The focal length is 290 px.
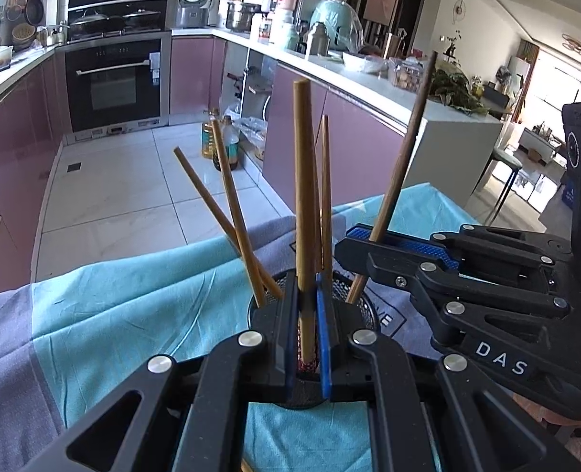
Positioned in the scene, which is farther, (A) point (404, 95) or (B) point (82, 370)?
(A) point (404, 95)

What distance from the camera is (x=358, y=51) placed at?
140.2 centimetres

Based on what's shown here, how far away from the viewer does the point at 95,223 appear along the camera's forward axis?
1.256 m

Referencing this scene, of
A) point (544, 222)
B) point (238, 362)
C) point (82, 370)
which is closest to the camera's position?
point (238, 362)

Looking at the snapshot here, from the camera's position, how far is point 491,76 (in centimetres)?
425.9

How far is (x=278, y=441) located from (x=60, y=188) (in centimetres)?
185.7

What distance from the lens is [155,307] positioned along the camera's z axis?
0.260 metres

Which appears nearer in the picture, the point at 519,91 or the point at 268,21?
the point at 268,21

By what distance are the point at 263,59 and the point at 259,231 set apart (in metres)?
1.358

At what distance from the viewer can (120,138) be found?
1.867 metres

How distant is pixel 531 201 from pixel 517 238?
13.496ft

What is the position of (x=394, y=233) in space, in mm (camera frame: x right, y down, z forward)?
(54, -1, 146)

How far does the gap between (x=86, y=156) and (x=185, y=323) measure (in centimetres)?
201.4

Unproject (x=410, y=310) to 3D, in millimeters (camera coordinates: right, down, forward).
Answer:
(135, 87, 311)

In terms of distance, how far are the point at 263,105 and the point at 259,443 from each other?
1652mm

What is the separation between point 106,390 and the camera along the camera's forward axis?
19.3 cm

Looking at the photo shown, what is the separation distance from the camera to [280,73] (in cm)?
116.0

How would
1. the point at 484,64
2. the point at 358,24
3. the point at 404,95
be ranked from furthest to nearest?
the point at 484,64 > the point at 358,24 > the point at 404,95

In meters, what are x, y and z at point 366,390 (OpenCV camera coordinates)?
(0.019, 0.041, 0.068)

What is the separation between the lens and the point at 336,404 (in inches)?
8.91

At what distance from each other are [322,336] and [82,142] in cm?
242.6

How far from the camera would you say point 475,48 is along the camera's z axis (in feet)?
12.003

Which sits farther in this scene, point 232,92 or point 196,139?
point 196,139
